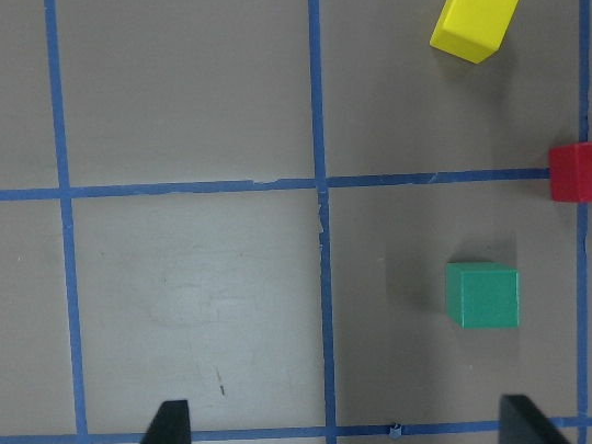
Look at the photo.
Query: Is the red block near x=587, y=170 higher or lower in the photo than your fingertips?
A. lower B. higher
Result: B. higher
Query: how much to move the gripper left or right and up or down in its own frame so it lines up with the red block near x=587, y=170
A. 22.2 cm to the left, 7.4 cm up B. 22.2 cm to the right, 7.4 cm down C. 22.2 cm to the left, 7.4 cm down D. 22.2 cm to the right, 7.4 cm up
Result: D. 22.2 cm to the right, 7.4 cm up
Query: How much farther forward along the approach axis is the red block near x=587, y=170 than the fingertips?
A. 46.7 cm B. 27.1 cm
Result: B. 27.1 cm
